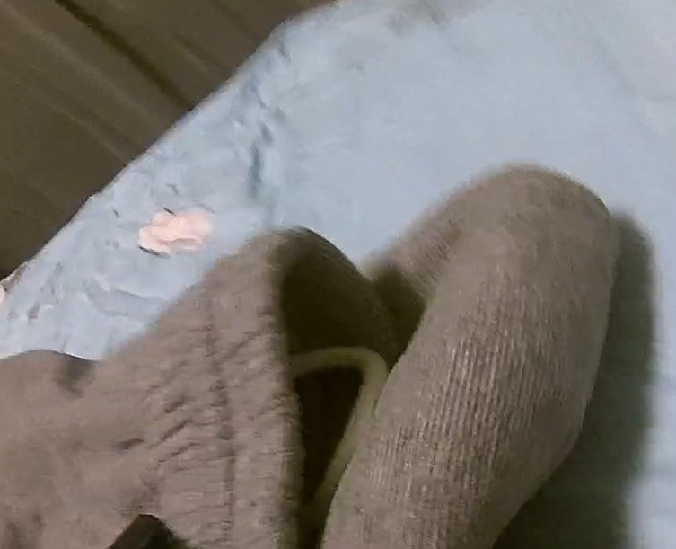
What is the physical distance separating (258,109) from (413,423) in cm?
42.2

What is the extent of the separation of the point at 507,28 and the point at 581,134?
11.5cm

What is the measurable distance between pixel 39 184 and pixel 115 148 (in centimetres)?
24.2

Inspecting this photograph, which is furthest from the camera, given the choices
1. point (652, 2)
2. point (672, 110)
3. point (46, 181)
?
point (46, 181)

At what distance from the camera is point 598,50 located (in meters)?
0.25

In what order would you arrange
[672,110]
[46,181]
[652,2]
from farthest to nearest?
[46,181], [652,2], [672,110]

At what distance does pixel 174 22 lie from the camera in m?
1.21

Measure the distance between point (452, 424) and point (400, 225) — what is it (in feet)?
0.56

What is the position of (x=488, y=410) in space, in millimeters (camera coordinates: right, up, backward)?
(24, -21, -103)

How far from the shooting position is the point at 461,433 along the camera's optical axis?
0.328 feet

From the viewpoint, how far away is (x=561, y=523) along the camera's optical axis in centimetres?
14.2

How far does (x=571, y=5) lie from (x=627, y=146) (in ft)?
0.39

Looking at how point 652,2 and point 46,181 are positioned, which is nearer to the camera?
point 652,2

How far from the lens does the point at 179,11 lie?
119.3 cm

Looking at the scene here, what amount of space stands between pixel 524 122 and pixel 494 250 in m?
0.14

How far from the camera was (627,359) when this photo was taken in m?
0.16

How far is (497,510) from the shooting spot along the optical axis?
9.8 centimetres

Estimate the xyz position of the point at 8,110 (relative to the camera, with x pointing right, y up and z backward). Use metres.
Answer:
(-0.718, 0.390, -1.351)

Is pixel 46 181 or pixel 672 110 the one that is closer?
pixel 672 110

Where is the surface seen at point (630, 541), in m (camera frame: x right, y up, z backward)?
(0.065, -0.055, -0.128)

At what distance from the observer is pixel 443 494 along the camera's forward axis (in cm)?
9.4

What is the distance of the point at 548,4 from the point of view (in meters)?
0.30
